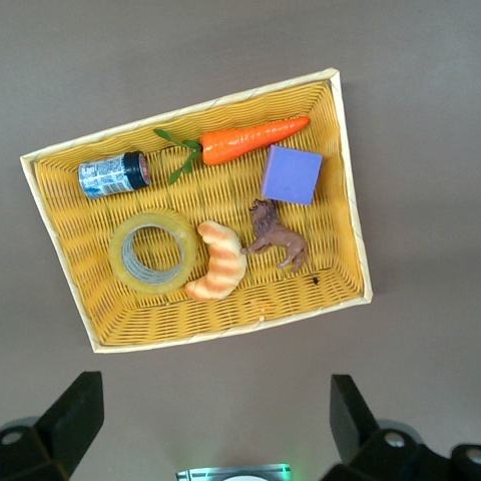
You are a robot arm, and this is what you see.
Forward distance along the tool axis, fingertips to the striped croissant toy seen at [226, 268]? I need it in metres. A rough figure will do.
0.36 metres in the pointing direction.

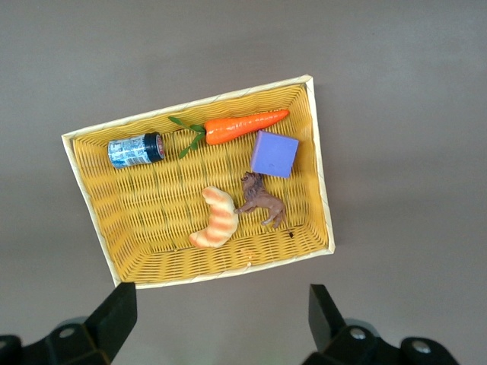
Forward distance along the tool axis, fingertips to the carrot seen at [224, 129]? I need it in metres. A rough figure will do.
0.33 metres in the pointing direction.

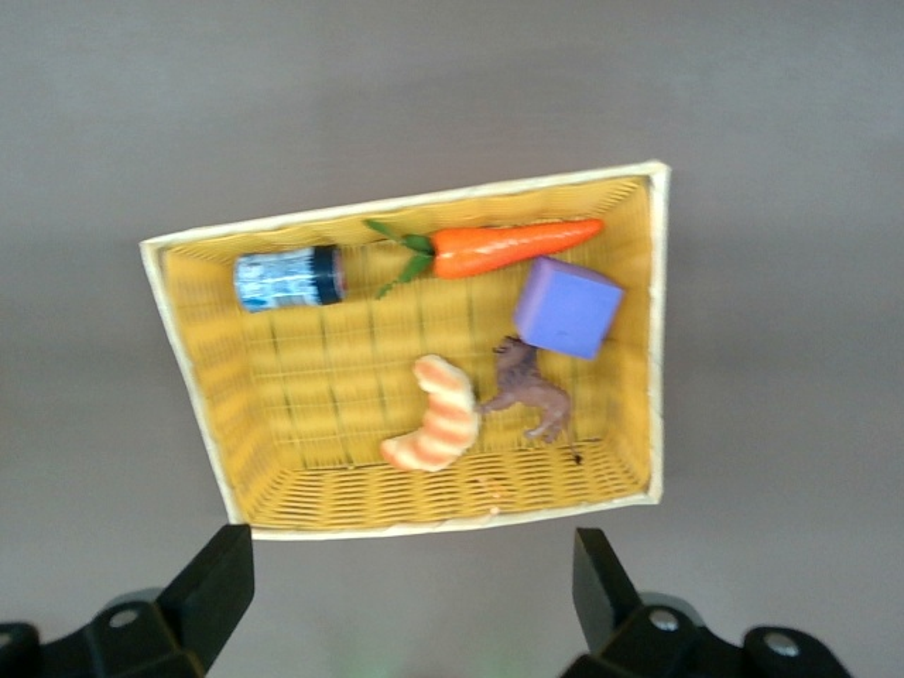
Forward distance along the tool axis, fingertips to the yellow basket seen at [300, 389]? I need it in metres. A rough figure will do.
0.35 metres in the pointing direction.

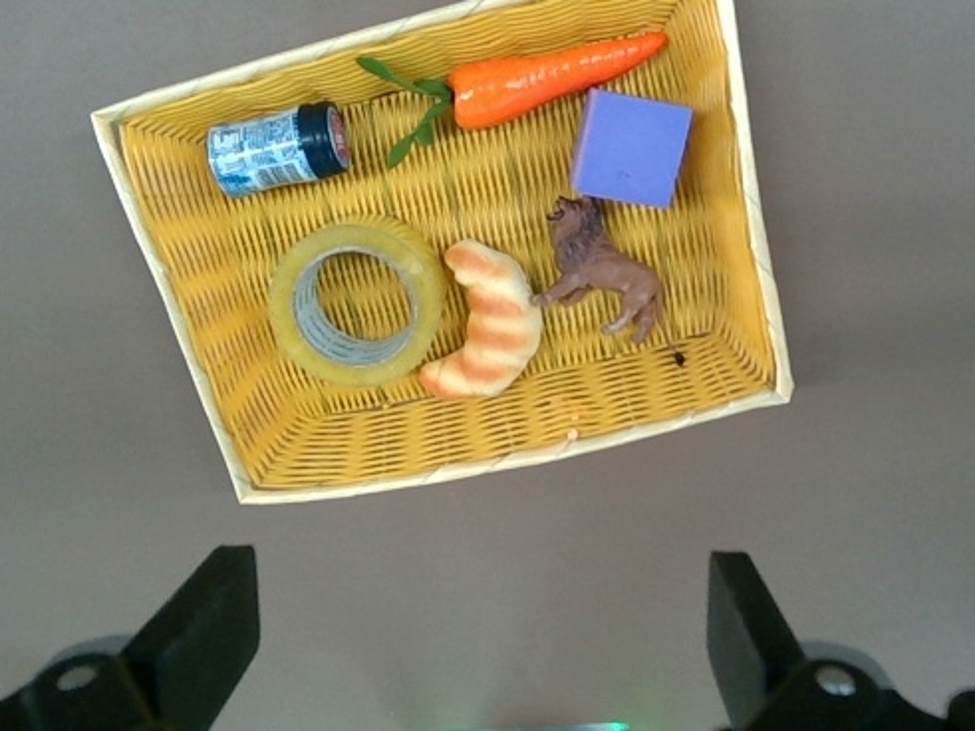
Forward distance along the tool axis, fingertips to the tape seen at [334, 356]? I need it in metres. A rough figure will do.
0.36 metres in the pointing direction.

